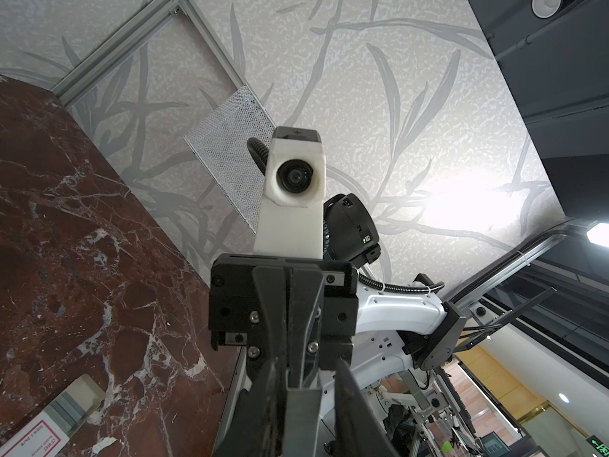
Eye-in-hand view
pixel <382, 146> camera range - 0.694 m.
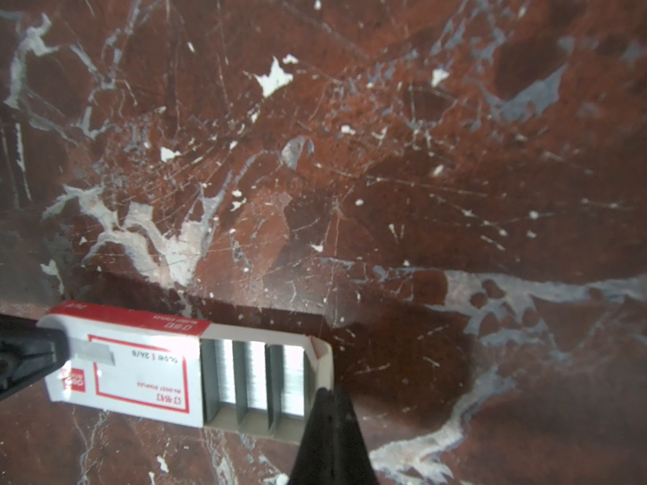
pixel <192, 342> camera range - 0.104 m.
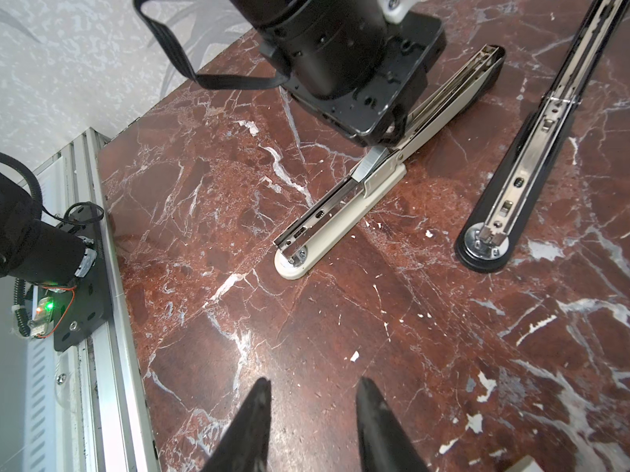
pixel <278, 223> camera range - 0.283 m.
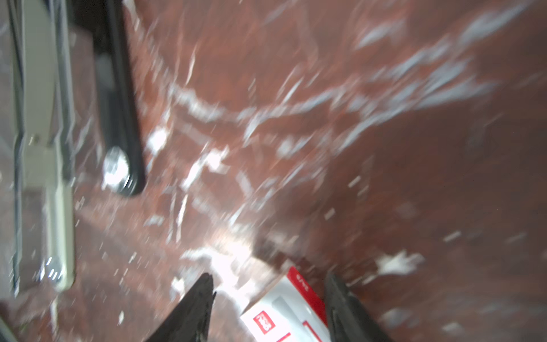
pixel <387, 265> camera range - 0.085 m.
